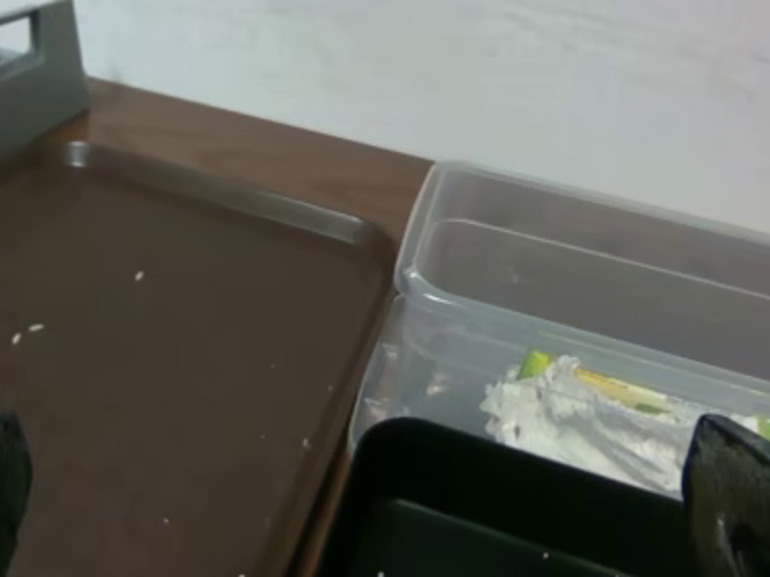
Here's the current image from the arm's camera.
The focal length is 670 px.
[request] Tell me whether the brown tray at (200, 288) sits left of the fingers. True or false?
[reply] true
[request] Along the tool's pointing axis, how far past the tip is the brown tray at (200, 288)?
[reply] Estimated 27.1 cm.
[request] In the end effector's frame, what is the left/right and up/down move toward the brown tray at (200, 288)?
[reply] The gripper should go 8.9 cm to the left and 12.5 cm down.
